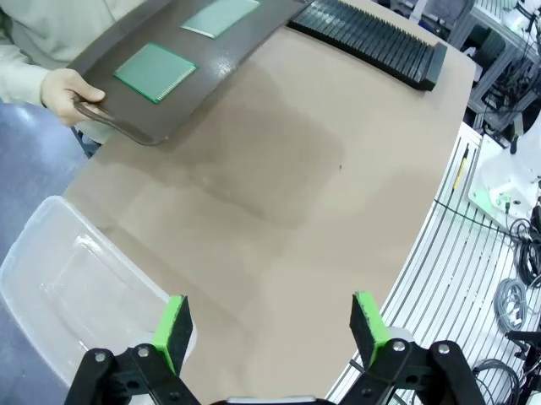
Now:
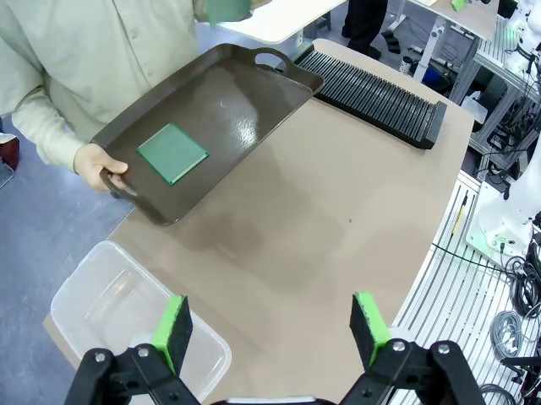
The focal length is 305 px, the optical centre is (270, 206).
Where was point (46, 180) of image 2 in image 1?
[19, 145]
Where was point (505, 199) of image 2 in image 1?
[512, 153]
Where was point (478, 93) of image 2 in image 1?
[474, 49]
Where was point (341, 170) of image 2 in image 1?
[329, 110]
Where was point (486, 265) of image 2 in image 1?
[489, 226]
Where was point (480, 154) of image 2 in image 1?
[474, 113]
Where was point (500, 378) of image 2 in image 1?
[503, 352]
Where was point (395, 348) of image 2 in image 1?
on the gripper
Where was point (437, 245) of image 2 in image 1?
[437, 201]
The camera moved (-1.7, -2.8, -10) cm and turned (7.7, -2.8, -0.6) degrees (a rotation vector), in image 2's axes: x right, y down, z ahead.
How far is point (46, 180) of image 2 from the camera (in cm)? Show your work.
Same point in image 1: (19, 145)
Lens distortion: too large to triangulate
Estimated depth ≈ 171.2 cm
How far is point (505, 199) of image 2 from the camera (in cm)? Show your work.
Same point in image 1: (512, 153)
Lens distortion: too large to triangulate
Estimated depth ≈ 64.9 cm
